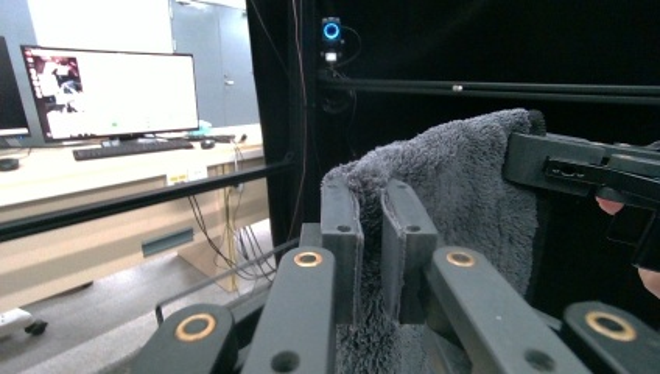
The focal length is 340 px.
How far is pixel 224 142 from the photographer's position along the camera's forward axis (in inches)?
62.89

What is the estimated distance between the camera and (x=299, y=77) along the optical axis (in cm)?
126.6

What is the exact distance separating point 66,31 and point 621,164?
4.174m

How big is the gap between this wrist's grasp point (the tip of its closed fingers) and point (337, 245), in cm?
3.4

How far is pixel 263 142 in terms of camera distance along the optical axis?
134.8 cm

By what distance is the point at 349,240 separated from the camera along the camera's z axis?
0.081 meters

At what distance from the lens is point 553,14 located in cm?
84.6

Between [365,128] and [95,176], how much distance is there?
0.977 metres

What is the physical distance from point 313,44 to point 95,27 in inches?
125.39

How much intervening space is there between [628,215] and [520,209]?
1.97 inches

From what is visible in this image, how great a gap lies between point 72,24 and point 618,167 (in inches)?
165.61

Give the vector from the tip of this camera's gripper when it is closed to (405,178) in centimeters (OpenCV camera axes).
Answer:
(1.8, -1.1, 1.0)

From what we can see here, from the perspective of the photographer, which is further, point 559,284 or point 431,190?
point 559,284

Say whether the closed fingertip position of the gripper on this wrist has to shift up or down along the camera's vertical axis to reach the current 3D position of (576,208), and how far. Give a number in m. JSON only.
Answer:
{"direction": "down", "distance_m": 0.048}

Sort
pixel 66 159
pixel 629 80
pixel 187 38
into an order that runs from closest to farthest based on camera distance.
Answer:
pixel 629 80, pixel 66 159, pixel 187 38

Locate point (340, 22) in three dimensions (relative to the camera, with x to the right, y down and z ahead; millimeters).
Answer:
(36, -625, 1280)

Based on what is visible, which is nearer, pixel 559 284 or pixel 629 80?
pixel 629 80

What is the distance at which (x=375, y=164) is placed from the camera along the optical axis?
11.1 centimetres

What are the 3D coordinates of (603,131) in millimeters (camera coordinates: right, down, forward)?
(679, -139, 835)

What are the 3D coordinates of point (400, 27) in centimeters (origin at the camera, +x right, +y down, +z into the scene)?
(23.7, -53.9, 113.5)

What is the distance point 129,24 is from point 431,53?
3.700 metres

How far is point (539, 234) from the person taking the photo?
7.18 inches

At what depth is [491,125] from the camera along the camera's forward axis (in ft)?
0.549

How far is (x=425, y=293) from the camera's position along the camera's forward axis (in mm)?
77

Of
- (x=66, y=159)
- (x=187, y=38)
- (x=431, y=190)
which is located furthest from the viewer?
(x=187, y=38)

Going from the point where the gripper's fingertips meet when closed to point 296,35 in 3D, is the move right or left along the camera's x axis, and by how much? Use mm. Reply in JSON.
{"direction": "left", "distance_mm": 132}

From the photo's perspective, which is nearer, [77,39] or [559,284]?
[559,284]
